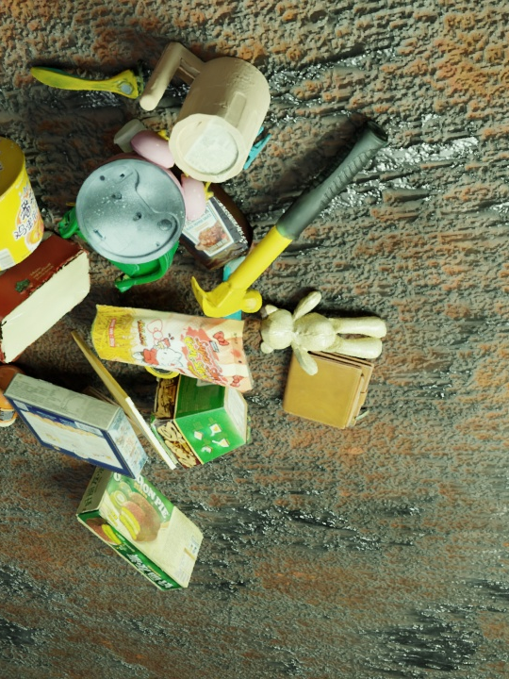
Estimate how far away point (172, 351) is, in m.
1.093
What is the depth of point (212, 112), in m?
0.818
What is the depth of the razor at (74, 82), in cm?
92.0
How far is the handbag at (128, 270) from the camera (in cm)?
104.0
